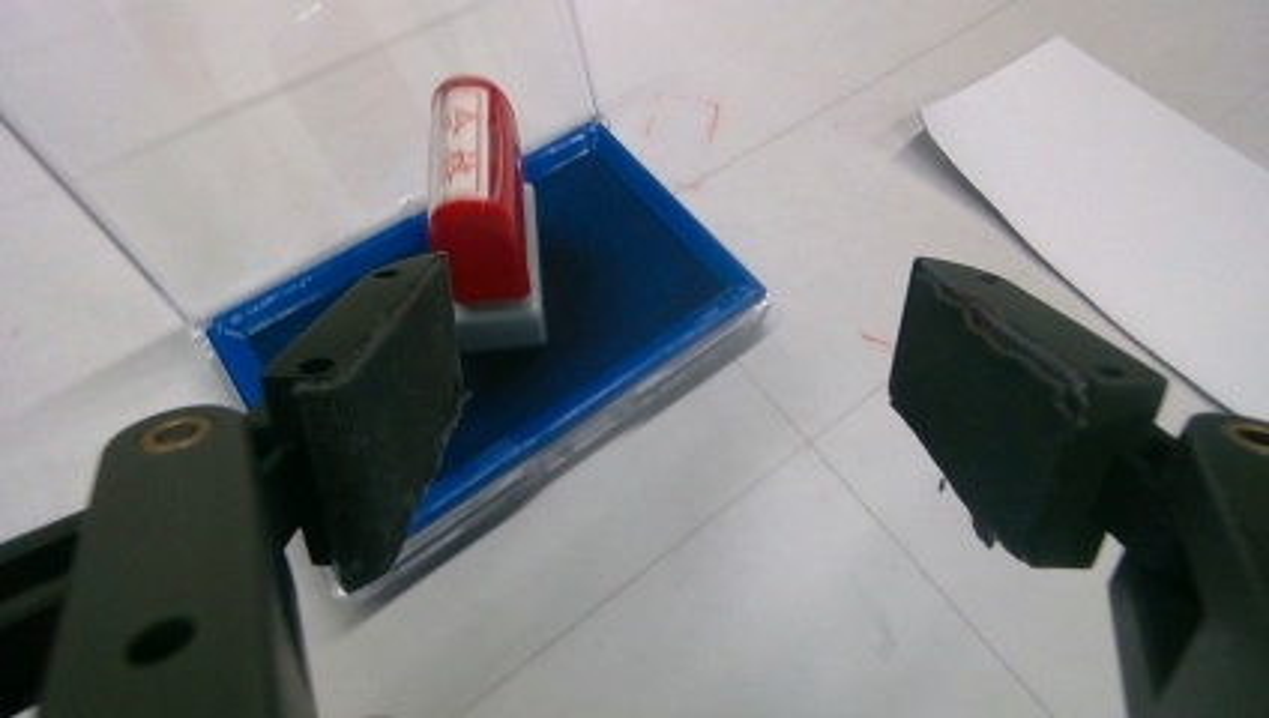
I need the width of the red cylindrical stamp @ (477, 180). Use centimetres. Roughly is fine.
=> 2cm.
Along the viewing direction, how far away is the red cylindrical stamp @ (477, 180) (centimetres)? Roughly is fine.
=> 14cm.
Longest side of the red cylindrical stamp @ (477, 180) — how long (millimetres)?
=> 51mm.
